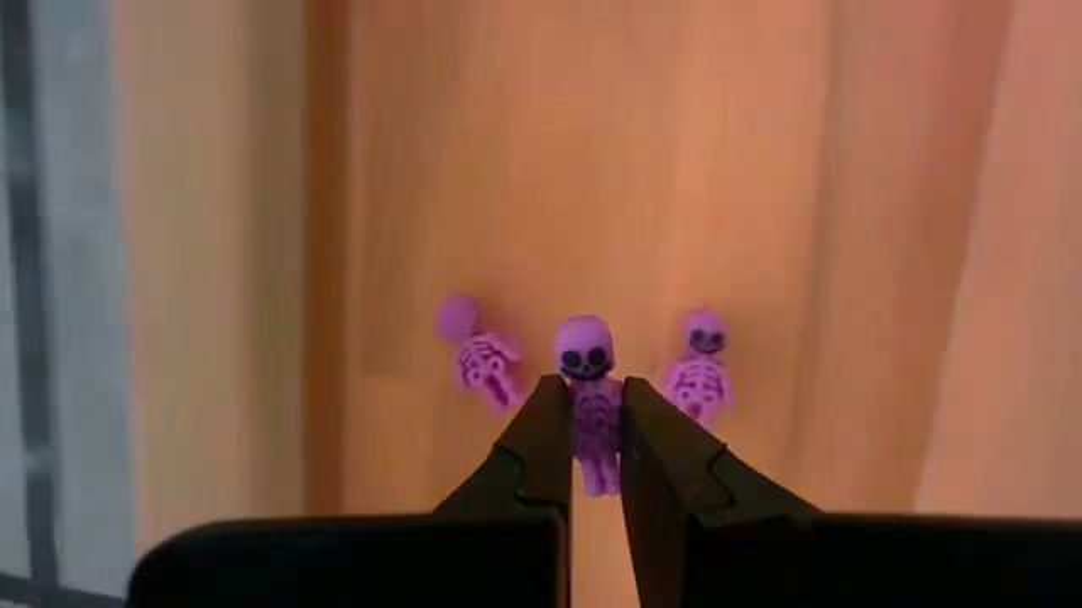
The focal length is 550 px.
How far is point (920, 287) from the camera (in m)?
0.143
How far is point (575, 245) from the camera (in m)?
0.152
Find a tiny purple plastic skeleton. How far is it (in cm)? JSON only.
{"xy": [584, 338], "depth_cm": 10.2}
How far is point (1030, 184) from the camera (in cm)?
13.6
